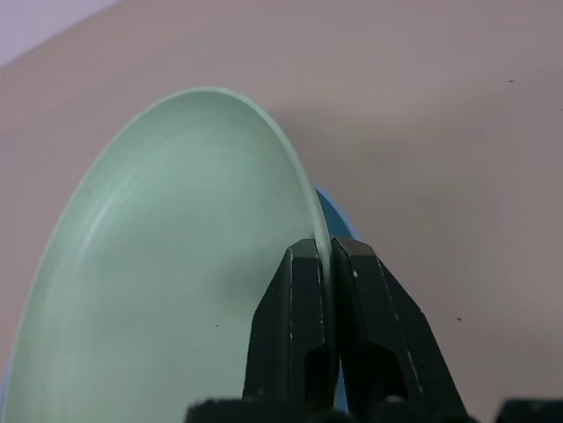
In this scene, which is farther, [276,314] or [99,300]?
[99,300]

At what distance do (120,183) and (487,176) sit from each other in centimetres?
19.4

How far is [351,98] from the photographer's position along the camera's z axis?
8.37 inches

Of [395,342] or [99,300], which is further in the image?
[99,300]

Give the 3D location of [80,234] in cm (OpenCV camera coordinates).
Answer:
(-11.7, 1.3, 20.3)

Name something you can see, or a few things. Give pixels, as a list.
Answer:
- blue plate [339,221]

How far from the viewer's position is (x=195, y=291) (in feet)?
0.467

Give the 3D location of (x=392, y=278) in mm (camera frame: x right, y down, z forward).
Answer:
(25, 14, 75)

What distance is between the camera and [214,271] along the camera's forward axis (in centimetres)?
14.0

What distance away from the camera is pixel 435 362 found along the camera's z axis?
0.201 feet

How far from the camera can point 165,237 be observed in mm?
169

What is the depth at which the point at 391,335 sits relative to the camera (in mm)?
63

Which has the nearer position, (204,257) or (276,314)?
(276,314)

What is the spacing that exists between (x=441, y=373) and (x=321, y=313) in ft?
0.075

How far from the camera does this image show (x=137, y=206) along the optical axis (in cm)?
18.8

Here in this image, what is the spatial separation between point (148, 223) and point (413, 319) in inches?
5.86

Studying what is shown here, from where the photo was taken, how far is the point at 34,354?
0.614 feet
